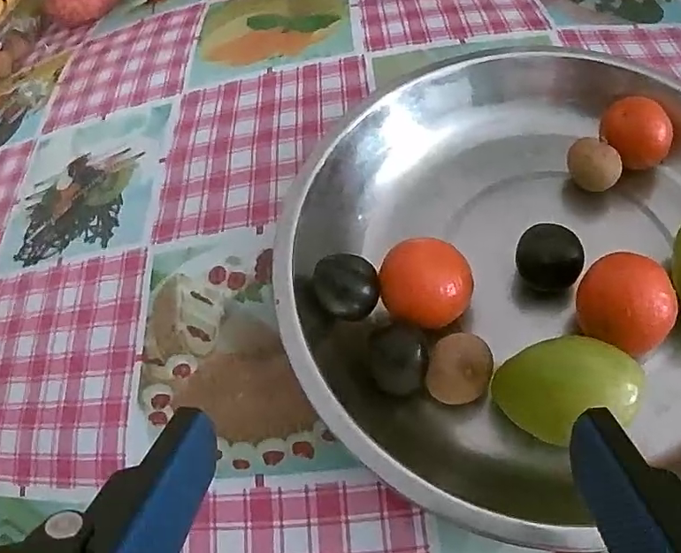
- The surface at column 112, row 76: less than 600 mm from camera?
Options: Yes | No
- Yes
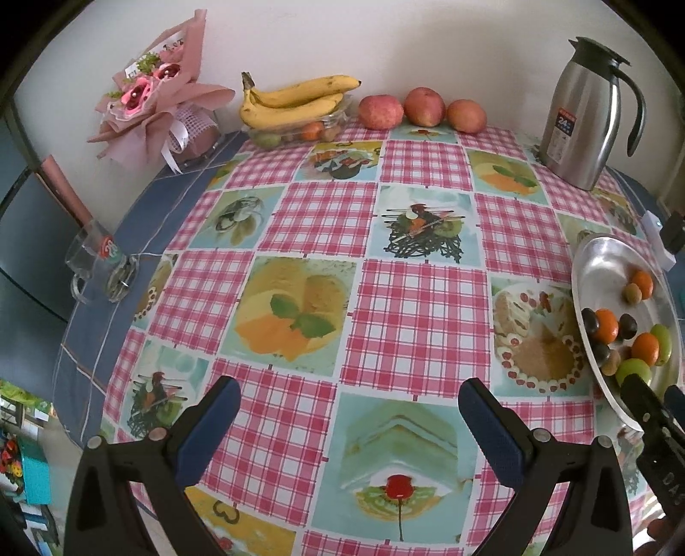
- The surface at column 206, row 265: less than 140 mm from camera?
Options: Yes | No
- No
